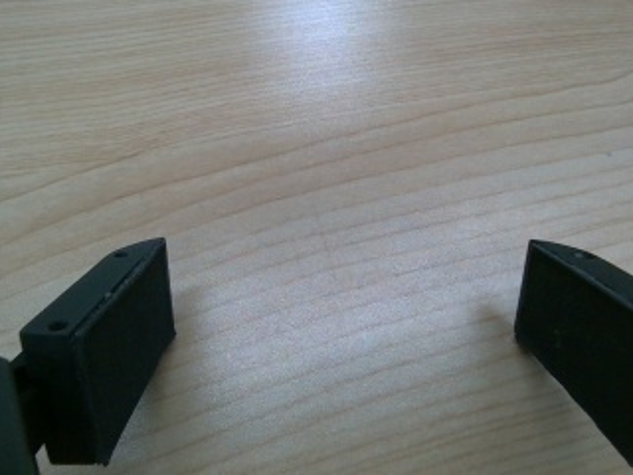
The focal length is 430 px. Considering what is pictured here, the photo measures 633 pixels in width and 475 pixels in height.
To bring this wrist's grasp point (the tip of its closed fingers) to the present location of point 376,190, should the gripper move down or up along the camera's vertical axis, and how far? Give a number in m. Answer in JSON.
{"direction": "up", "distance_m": 0.021}

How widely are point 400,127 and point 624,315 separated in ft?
0.274

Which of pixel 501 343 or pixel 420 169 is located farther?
pixel 420 169

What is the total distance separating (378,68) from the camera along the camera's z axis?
143 mm

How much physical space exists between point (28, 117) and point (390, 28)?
12.3cm

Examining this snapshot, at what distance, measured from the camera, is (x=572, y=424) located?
0.305 ft

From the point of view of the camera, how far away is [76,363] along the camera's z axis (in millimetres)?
60

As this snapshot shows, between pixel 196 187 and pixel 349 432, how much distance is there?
0.244ft

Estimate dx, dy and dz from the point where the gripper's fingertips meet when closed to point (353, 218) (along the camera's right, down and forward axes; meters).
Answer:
(0.003, -0.013, 0.002)

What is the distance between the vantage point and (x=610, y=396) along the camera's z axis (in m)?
0.068

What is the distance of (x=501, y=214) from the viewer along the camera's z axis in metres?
0.118

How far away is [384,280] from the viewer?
108 mm

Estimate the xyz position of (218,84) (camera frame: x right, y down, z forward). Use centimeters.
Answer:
(-3.2, -5.0, 13.8)

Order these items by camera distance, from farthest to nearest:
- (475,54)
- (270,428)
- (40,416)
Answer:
1. (475,54)
2. (270,428)
3. (40,416)

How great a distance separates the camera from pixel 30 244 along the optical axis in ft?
0.362

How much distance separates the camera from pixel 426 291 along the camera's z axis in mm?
107

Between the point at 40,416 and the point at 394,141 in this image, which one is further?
the point at 394,141

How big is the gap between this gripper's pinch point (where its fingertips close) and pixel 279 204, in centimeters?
2.4

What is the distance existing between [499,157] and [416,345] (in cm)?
6.3

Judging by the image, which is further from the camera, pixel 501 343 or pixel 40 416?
pixel 501 343

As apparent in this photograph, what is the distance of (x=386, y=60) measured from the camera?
0.476 ft

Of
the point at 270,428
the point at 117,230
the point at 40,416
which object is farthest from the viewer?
the point at 117,230

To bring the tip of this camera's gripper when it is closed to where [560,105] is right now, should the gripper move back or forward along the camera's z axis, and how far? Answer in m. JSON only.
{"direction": "forward", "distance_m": 0.023}

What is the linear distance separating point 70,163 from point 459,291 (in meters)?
0.114

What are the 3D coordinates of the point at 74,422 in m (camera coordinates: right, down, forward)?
(-0.036, 0.028, 0.063)

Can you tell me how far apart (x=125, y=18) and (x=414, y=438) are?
163mm

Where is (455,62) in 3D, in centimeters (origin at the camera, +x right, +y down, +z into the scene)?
(4.7, -5.9, 14.5)
